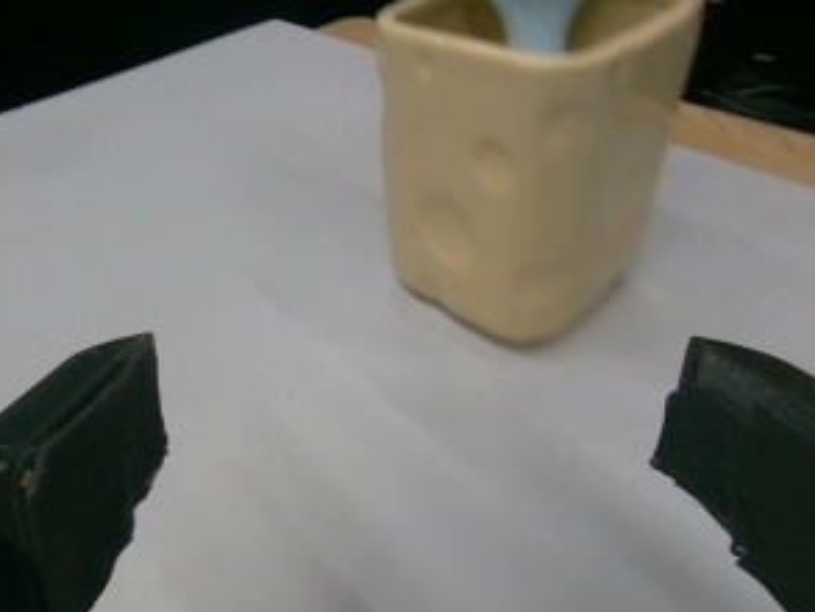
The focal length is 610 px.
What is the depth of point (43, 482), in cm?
6.3
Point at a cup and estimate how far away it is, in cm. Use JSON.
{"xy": [527, 154], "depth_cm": 17.6}
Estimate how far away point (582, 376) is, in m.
0.222
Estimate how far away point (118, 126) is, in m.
0.427
